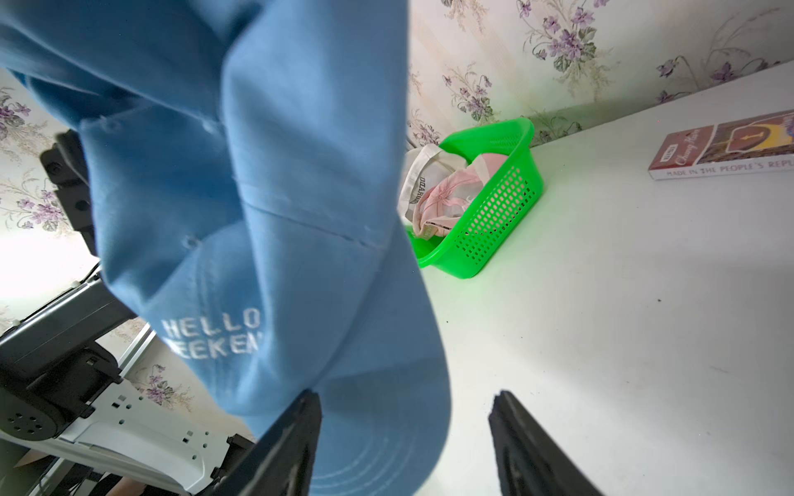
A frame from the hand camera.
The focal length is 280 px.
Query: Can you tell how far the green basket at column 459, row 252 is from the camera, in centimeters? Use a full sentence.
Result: The green basket lies at roughly 40.8 cm from the camera.
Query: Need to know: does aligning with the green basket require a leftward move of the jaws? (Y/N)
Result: N
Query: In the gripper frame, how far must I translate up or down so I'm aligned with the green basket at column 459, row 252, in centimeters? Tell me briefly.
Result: It's 10.2 cm down.
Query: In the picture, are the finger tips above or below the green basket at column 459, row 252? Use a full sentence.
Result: In the picture, the finger tips are below the green basket at column 459, row 252.
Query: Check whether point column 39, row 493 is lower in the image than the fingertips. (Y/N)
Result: Y.
